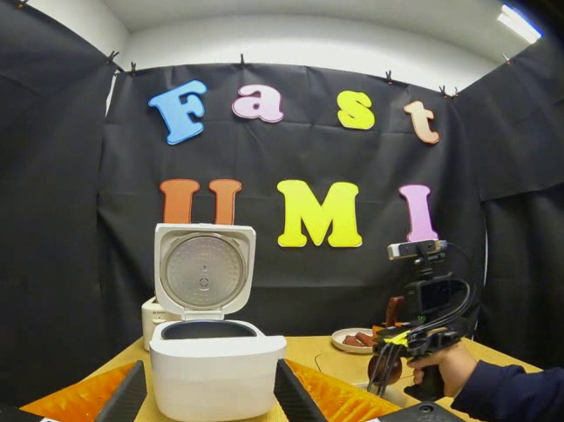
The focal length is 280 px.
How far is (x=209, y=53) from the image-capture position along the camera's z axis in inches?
51.77

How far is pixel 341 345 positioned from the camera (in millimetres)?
736

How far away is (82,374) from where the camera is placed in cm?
63.0

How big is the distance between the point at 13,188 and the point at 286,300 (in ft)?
3.425

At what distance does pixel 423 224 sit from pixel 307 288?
603 millimetres

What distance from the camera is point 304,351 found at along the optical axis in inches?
28.36

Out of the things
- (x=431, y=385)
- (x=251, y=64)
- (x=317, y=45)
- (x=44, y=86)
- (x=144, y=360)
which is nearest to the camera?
(x=431, y=385)

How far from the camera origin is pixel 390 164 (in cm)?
117.5

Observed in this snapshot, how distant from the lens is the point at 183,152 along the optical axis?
105.6cm

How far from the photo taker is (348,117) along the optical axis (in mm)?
1227

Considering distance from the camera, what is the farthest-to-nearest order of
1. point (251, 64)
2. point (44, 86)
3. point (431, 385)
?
point (251, 64)
point (44, 86)
point (431, 385)

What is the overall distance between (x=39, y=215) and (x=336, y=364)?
102.7cm

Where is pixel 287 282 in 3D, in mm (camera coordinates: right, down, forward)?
(25, 298, 1004)

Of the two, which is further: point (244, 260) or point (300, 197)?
point (300, 197)

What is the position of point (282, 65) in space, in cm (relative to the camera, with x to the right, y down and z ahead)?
(4.5, -84.2, 124.2)

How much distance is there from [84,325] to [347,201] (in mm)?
1155

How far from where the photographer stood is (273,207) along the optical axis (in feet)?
3.531

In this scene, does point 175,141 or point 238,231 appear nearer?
point 238,231

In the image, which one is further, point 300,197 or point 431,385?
point 300,197

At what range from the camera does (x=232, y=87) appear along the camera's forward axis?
1.178 meters

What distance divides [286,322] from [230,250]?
0.521m

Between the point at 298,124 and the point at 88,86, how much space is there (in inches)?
36.80

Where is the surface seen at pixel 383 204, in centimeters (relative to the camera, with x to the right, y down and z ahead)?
(43.9, -4.4, 113.8)
